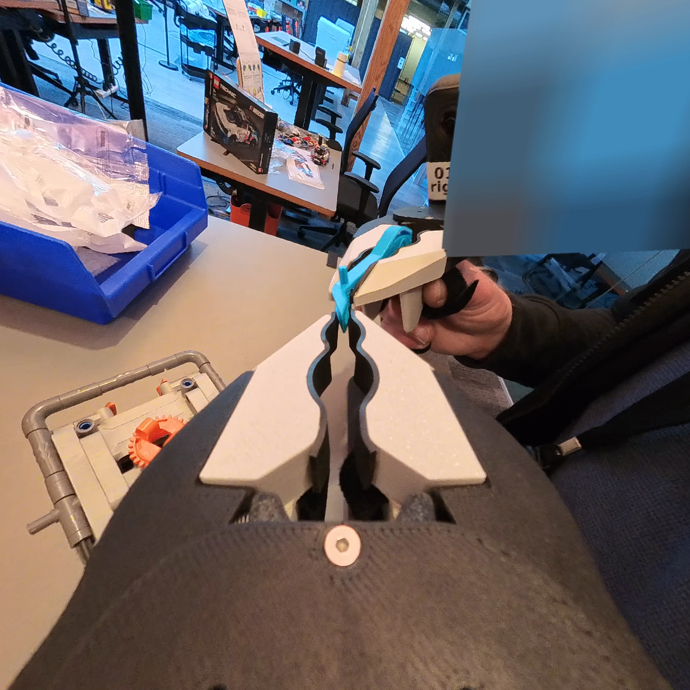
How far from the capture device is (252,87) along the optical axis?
161.6 cm

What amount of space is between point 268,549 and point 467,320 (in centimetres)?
23.4

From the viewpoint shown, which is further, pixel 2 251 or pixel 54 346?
pixel 54 346

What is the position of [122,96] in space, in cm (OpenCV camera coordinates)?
(-221.6, -247.4, 288.6)

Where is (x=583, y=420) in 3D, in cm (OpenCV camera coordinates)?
(19.0, 6.0, 23.0)

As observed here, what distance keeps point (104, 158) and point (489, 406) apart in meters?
2.25

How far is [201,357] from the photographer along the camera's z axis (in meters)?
0.19

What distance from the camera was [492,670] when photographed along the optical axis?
0.04m

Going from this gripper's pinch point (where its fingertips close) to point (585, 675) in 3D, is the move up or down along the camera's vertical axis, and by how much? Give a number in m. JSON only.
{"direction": "down", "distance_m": 0.058}

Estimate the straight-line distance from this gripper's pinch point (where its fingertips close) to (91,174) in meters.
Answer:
0.33

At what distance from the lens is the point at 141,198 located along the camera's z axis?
1.108 feet

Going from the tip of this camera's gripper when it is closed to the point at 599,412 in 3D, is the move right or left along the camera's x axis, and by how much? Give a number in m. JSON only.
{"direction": "right", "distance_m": 0.193}

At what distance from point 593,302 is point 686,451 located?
3.21m

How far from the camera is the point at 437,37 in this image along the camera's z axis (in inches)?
187.59

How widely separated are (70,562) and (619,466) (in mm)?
347

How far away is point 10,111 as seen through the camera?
0.962 feet

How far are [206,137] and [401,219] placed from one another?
1789mm

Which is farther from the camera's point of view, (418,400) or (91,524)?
(91,524)

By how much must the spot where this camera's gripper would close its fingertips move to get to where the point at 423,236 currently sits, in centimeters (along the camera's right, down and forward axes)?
(5.1, -5.5, 3.6)

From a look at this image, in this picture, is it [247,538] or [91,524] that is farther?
[91,524]

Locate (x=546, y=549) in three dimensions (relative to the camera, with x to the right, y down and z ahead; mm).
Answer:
(36, 37, 52)

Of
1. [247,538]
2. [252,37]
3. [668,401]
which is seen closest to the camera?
[247,538]

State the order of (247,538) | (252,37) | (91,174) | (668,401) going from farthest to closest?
(252,37), (91,174), (668,401), (247,538)

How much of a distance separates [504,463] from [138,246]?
1.360ft

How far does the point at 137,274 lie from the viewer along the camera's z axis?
0.28 m

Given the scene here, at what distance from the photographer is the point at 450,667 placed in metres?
0.04

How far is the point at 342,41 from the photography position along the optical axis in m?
4.86
